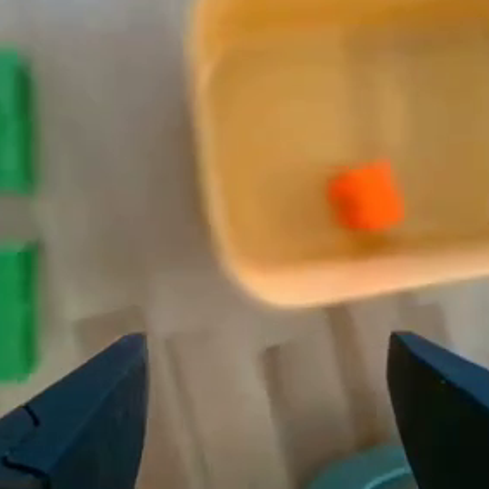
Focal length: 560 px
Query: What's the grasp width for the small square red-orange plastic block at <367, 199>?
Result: 36 mm.
